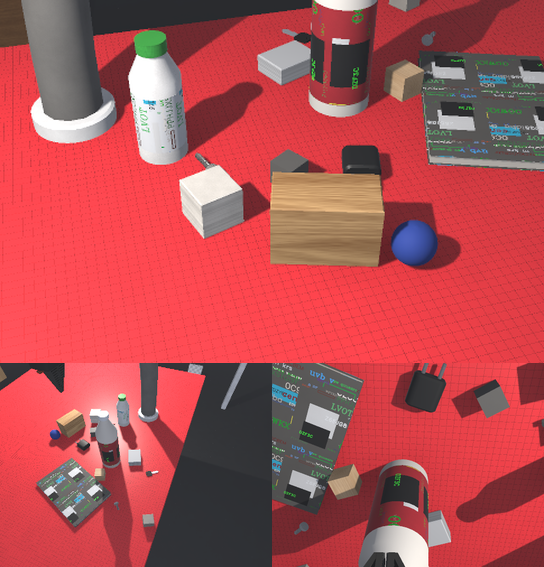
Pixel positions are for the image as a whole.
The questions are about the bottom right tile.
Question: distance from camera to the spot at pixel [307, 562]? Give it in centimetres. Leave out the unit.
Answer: 52.3

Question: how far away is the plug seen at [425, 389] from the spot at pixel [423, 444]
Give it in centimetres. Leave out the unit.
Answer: 8.0

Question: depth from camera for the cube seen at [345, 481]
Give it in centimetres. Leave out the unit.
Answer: 39.4

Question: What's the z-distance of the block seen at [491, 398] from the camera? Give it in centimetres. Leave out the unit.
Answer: 33.4

